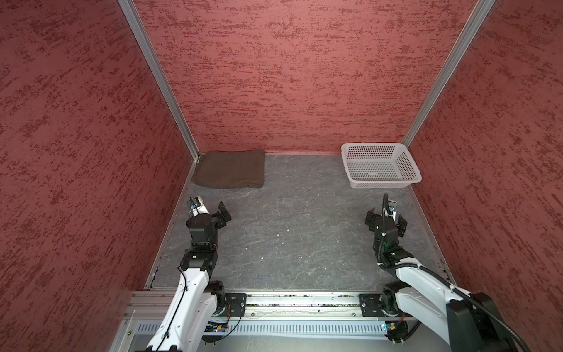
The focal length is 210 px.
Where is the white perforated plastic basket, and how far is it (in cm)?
(390, 165), 118.1 cm
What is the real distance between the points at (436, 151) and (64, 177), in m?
1.320
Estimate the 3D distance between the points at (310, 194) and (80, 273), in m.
0.852
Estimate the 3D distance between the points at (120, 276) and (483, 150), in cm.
131.2
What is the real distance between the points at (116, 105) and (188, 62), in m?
0.333
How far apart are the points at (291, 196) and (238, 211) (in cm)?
26.7
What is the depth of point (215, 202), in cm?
103.7
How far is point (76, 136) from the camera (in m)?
0.563
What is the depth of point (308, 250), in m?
0.886
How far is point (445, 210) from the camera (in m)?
0.913
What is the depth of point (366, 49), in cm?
83.0
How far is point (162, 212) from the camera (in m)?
0.952
